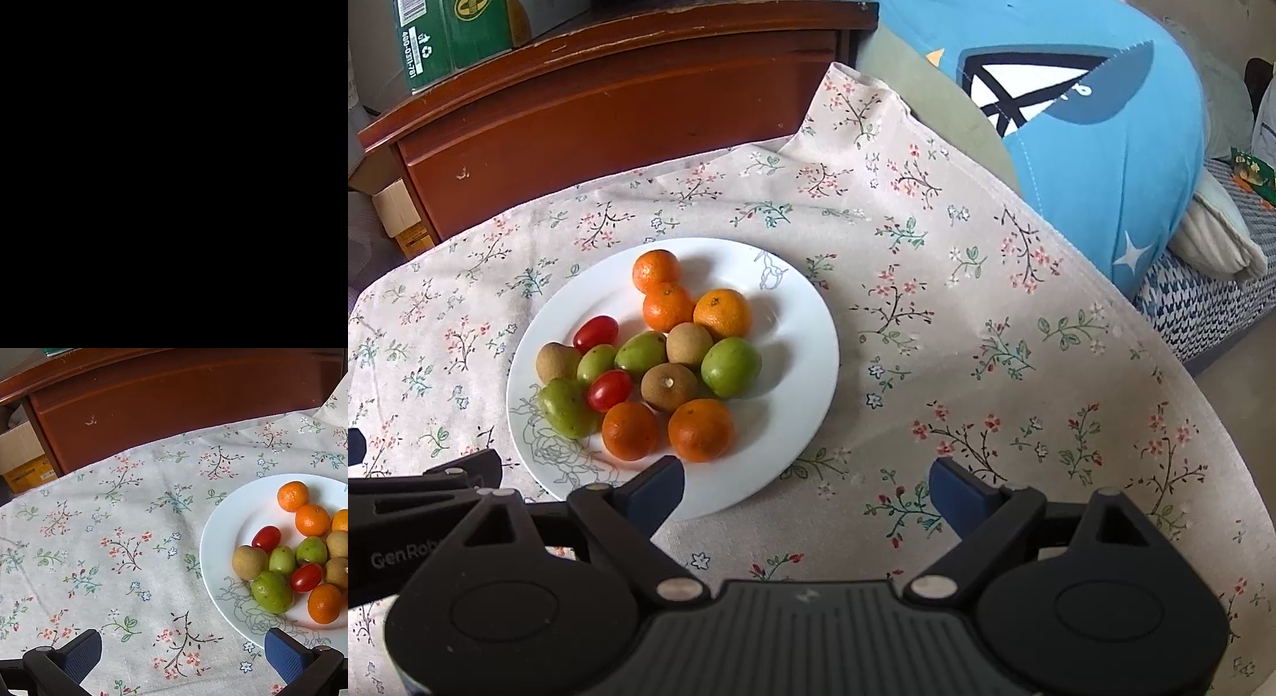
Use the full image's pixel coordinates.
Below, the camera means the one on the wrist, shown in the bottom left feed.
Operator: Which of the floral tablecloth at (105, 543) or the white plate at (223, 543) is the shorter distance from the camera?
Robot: white plate
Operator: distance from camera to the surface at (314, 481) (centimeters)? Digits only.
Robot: 28.9
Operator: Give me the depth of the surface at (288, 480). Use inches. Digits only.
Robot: 11.6
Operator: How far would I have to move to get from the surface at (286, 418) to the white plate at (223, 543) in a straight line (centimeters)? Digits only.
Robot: 24.8
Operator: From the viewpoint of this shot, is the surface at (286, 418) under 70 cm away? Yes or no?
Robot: yes
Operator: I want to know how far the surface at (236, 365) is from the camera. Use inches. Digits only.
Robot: 12.8
